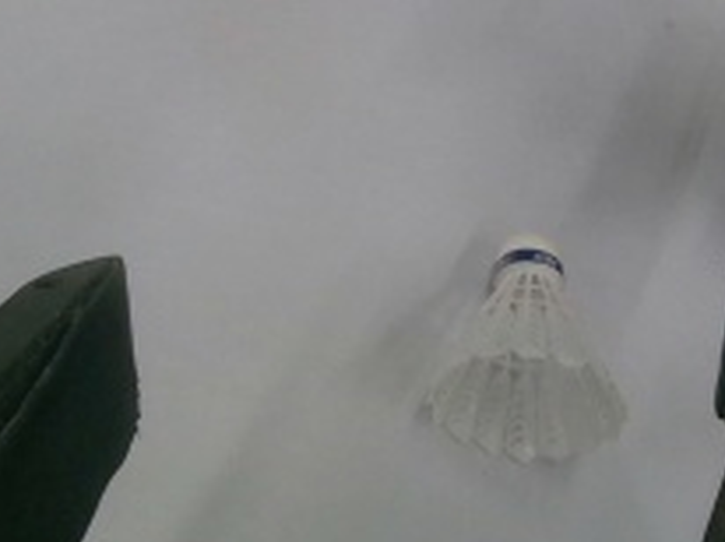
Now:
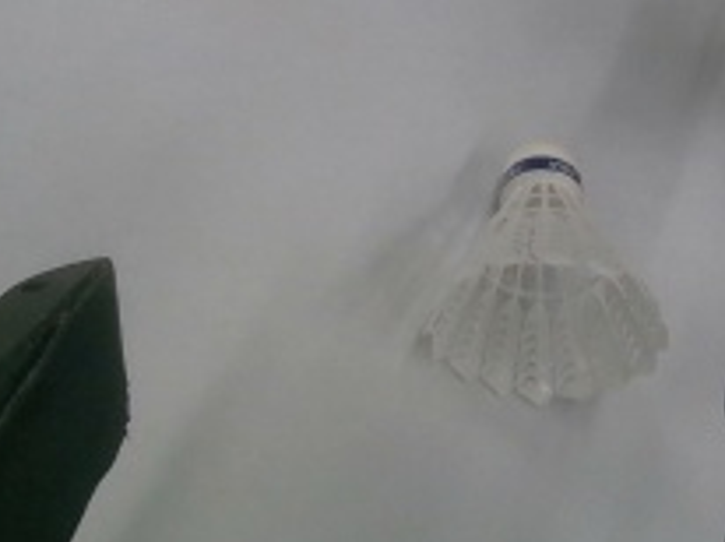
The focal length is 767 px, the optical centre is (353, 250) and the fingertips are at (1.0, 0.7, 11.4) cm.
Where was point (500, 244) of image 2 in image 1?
[492, 325]
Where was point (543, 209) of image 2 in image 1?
[526, 299]
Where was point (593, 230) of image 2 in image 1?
[565, 322]
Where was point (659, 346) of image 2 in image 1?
[622, 419]
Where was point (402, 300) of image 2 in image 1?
[408, 373]
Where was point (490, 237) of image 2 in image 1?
[484, 319]
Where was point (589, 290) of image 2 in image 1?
[568, 365]
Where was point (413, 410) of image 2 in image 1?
[416, 468]
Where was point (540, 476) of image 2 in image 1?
[524, 525]
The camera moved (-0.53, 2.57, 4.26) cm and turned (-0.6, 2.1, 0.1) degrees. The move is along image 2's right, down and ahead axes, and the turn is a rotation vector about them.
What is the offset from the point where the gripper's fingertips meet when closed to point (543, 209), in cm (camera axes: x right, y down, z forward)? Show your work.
In image 1: (526, 299)
Lens distortion: small
Corrected for the turn = (526, 299) rotated by (0.6, -2.1, -0.1) degrees = (497, 290)
Disparity in y = 290 − 209 = 81 px
Pixels from centre = 290 − 250 = 40 px
Depth = (focal length × move down − pixels from centre × move ahead) ÷ disparity = (767 × 2.57 − 40 × 4.26) ÷ 81 = (1971.19 − 170.4) ÷ 81 = 1800.79 ÷ 81 = 22.2 cm
Right of the camera = (x − centre x) × depth ÷ focal length = (543 − 353) × 22.2 ÷ 767 = 5.5 cm
Down from the camera = (y − centre y) × depth ÷ focal length = (209 − 250) × 22.2 ÷ 767 = -1.2 cm
Offset = (right, down, depth) − fingertips = (5.5, -1.2, 22.2) − (1.0, 0.7, 11.4) = (4.5, -1.9, 10.8) cm
Between the fingers? no
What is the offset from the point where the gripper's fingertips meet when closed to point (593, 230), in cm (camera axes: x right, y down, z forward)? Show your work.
In image 1: (565, 322)
Lens distortion: small
Corrected for the turn = (565, 322) rotated by (0.6, -2.1, -0.1) degrees = (535, 313)
Disparity in y = 313 − 230 = 83 px
Pixels from centre = 313 − 250 = 63 px
Depth = (focal length × move down − pixels from centre × move ahead) ÷ disparity = (767 × 2.57 − 63 × 4.26) ÷ 83 = (1971.19 − 268.38) ÷ 83 = 1702.81 ÷ 83 = 20.5 cm
Right of the camera = (x − centre x) × depth ÷ focal length = (593 − 353) × 20.5 ÷ 767 = 6.4 cm
Down from the camera = (y − centre y) × depth ÷ focal length = (230 − 250) × 20.5 ÷ 767 = -0.5 cm
Offset = (right, down, depth) − fingertips = (6.4, -0.5, 20.5) − (1.0, 0.7, 11.4) = (5.4, -1.2, 9.1) cm
Between the fingers? no
